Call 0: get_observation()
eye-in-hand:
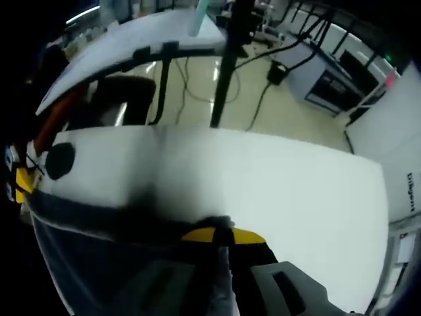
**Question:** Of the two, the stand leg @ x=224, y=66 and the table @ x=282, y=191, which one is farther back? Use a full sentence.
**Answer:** Of the stand leg @ x=224, y=66 and the table @ x=282, y=191, the more distant from the viewpoint is the stand leg.

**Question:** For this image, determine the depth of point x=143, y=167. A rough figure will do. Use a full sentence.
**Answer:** The depth of point x=143, y=167 is 16 cm.

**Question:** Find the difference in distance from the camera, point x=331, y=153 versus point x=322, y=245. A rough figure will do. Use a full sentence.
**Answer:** Relative to the camera, point x=331, y=153 is deeper than point x=322, y=245 by 8 cm.

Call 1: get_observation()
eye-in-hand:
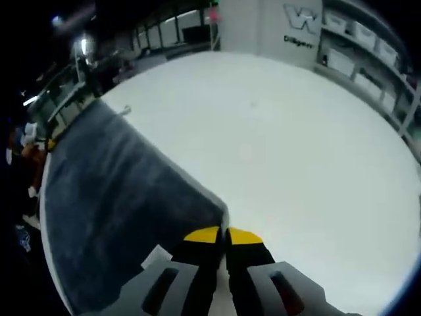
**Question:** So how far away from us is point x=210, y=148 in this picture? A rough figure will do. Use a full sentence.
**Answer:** Point x=210, y=148 appears at a camera distance of 18 cm.

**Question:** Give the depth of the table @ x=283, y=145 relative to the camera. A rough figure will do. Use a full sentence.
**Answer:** The depth of the table @ x=283, y=145 is 18 cm.

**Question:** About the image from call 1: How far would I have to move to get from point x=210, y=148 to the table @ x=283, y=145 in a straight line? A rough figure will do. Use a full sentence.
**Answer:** The distance from point x=210, y=148 to the table @ x=283, y=145 is 10 cm.

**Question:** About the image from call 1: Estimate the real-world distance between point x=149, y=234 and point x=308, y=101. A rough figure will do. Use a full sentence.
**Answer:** A straight line from point x=149, y=234 to point x=308, y=101 would be 39 cm long.

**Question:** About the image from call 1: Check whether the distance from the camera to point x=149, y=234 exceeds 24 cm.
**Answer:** No

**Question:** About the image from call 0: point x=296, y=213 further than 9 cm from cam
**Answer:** Yes

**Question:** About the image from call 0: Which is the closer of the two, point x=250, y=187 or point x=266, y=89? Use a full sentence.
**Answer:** Comparing point x=250, y=187 and point x=266, y=89, the smaller distance from the camera belongs to point x=250, y=187.

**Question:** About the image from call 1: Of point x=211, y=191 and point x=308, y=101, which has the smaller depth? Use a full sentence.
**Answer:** In the depth comparison of point x=211, y=191 and point x=308, y=101, the closer one is point x=211, y=191.

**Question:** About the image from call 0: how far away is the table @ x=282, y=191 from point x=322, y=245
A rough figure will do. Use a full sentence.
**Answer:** Between point x=322, y=245 and the table @ x=282, y=191, the distance is 13 cm.

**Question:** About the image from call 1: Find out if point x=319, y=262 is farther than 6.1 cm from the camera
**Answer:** Yes

